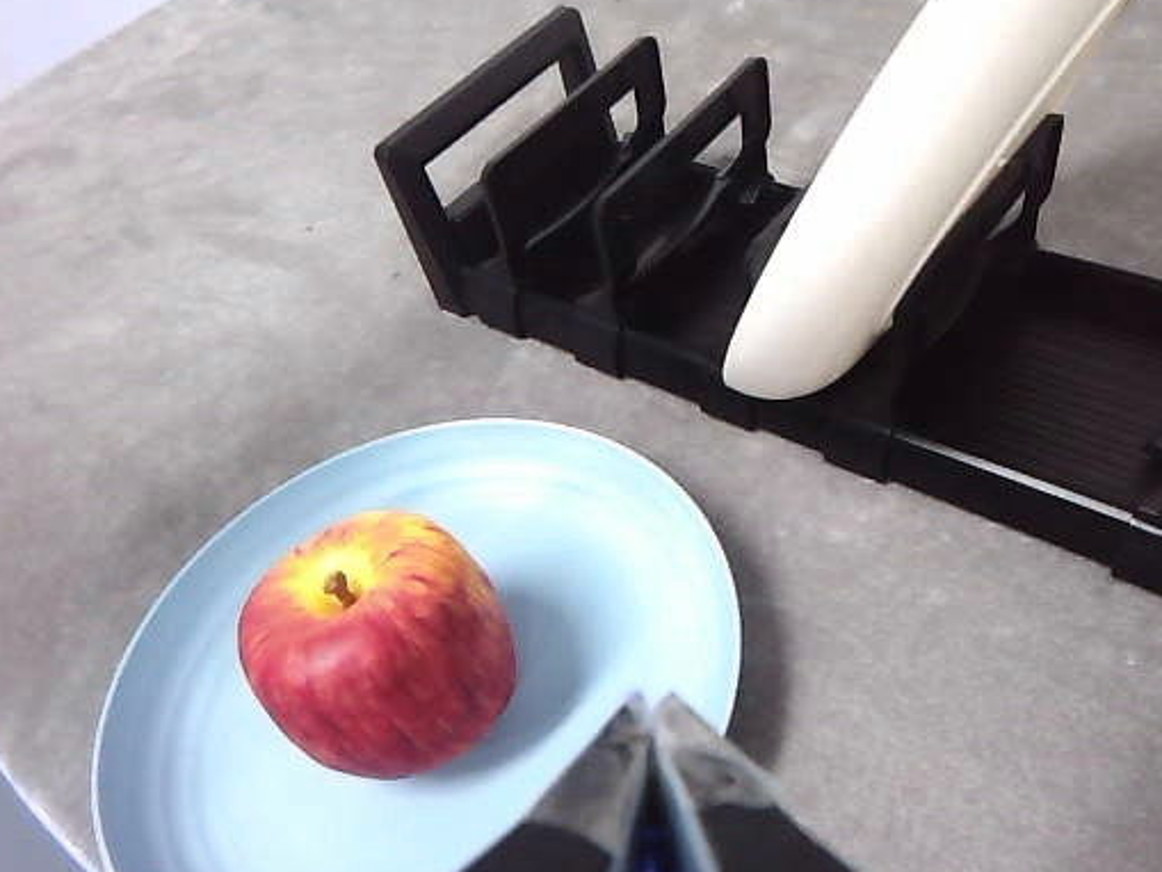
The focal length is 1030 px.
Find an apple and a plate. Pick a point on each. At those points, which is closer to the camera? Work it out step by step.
Apple: pixel (377, 642), depth ≈ 26.3 cm
Plate: pixel (592, 558), depth ≈ 34.8 cm
Compare the depths: 26.3 < 34.8
Closer: apple
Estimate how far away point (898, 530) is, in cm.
34.1
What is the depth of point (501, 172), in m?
0.384
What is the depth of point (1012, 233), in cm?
37.1
